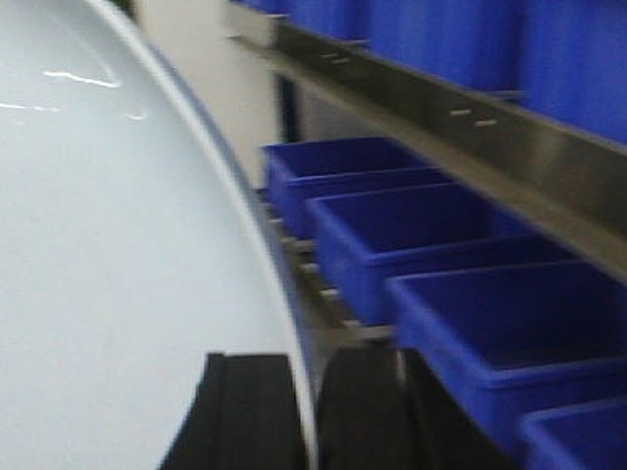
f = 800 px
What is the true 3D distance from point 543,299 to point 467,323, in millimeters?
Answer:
136 mm
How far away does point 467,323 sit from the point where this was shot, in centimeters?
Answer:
133 cm
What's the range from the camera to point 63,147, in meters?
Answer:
0.16 m
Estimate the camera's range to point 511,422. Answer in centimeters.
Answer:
107 cm
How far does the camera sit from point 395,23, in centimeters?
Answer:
114 cm
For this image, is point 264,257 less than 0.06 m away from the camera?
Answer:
No
